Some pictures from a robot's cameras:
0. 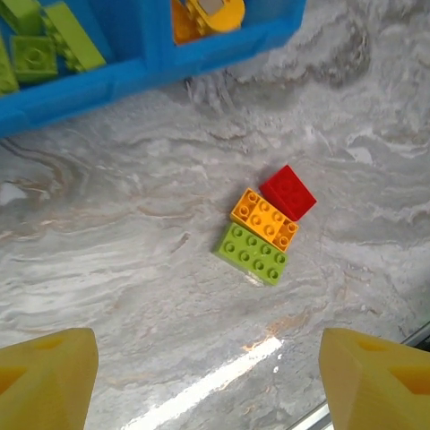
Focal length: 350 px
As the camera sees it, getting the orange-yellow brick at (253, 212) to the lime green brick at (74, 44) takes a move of 15.3 cm left, 13.8 cm up and 3.9 cm back.
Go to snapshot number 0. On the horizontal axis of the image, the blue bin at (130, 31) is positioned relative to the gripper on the left.
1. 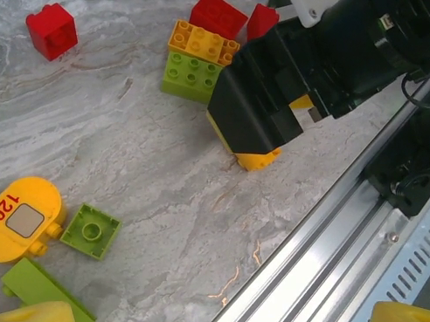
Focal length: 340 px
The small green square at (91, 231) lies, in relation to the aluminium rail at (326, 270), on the left side of it in the image.
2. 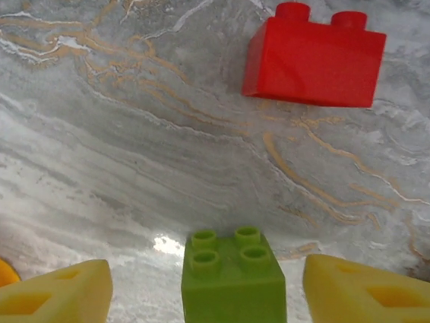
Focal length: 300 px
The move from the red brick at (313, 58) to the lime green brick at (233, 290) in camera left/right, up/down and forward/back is 2.0 cm left, 6.5 cm down and 1.1 cm forward.
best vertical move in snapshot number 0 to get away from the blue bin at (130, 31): down
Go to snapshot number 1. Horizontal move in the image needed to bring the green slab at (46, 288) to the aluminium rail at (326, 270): right.
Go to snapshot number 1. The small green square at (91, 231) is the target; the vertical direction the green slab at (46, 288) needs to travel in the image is up.
